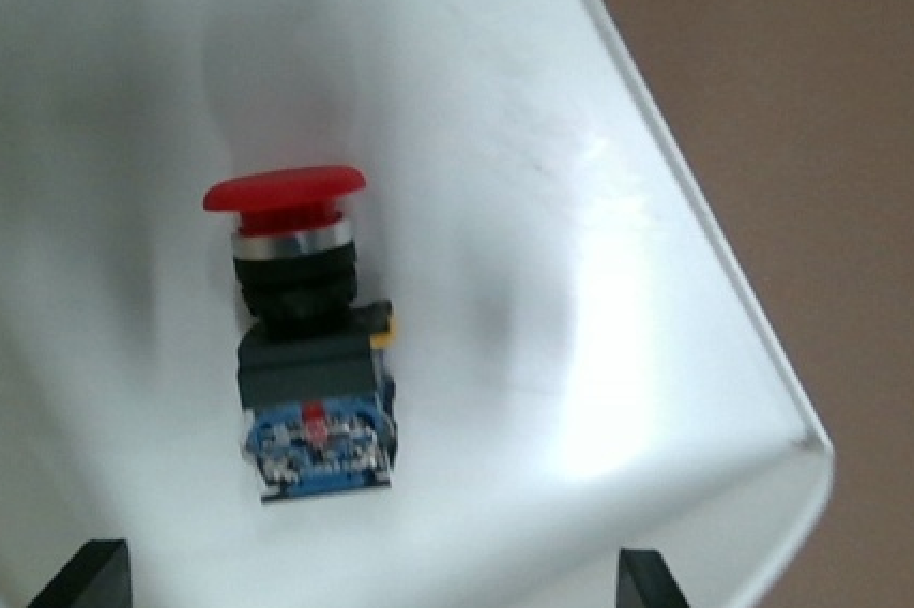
Operator: State the gripper-frame displacement from the fingertips to the pulled-out white plastic drawer located at (602, 178). Round it.
Robot: 0.06 meters right, 0.08 meters up, 0.06 meters forward
